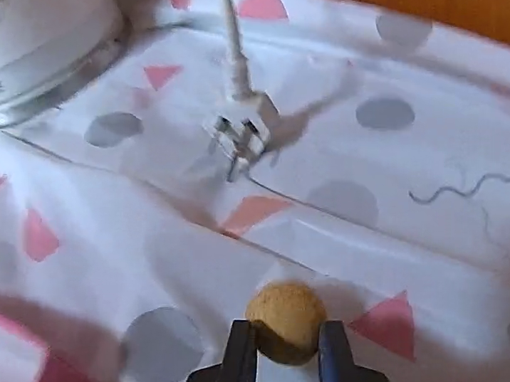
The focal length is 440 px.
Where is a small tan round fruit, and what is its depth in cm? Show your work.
Location: (285, 320)
Endpoints: (272, 361), (296, 280)
Apparent size = √((296 - 272)² + (361 - 280)²) = 84 px
True size ≈ 2.5 cm
Depth = focal length × true size / apparent size = 440 × 2.5 / 84 = 13.1 cm
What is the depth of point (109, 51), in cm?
28.4
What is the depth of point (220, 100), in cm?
20.2
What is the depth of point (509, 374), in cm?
13.6
